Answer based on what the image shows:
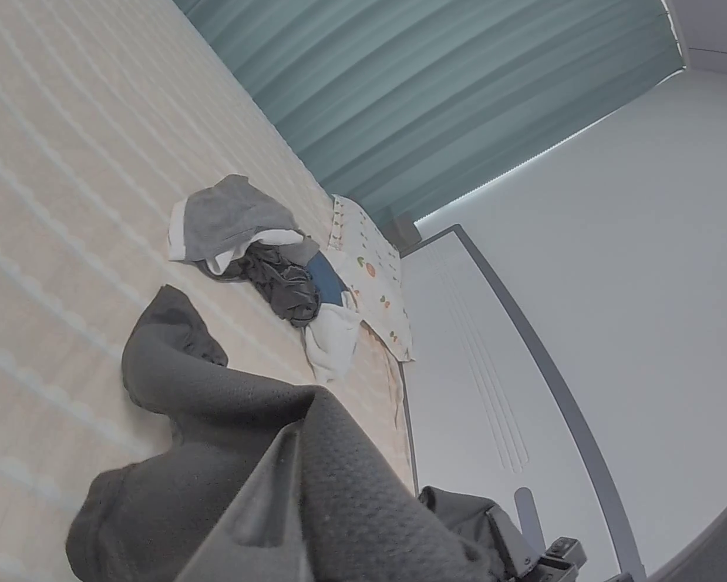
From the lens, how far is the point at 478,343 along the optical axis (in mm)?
938

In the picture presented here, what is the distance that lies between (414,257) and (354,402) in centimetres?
93.8

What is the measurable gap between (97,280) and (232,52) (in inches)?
62.08

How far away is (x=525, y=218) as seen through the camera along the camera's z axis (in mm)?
1260

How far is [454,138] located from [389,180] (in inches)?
17.12

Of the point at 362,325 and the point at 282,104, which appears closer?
the point at 362,325

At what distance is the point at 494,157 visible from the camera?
1.613 m

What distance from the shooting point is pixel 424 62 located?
129.7 cm

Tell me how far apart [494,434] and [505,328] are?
33.6 cm

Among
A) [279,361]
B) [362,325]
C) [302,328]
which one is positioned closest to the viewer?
[279,361]

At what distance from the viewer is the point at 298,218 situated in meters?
0.903

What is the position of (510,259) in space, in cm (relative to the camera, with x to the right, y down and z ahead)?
(57.2, -11.5, 114.2)

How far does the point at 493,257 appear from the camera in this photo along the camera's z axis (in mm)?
1206

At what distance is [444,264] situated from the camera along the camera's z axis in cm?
131.7

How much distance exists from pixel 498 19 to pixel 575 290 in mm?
1378

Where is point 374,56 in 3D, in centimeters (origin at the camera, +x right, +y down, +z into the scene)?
(9.0, -115.9, 127.4)

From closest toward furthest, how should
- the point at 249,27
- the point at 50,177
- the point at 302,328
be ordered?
the point at 50,177 → the point at 302,328 → the point at 249,27

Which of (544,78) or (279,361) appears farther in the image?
(544,78)

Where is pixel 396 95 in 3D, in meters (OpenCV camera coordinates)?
(0.197, -0.997, 1.398)

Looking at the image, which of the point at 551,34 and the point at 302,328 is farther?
the point at 551,34

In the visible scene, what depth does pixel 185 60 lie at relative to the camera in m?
0.674

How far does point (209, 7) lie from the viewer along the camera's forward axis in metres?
1.037

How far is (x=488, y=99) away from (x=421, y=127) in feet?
1.332
